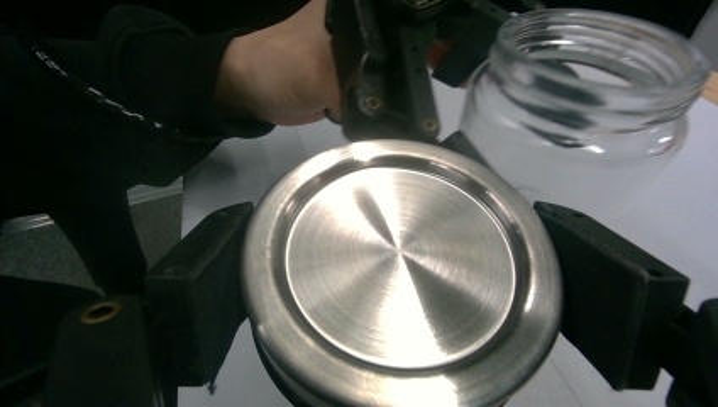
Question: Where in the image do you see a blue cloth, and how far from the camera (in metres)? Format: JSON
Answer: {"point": null, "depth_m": null}

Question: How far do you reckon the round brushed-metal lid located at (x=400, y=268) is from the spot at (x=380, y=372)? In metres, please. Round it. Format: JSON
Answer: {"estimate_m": 0.02}

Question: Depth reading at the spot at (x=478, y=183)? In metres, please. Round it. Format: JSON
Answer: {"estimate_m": 0.08}

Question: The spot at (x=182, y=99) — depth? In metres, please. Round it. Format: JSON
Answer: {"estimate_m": 0.22}

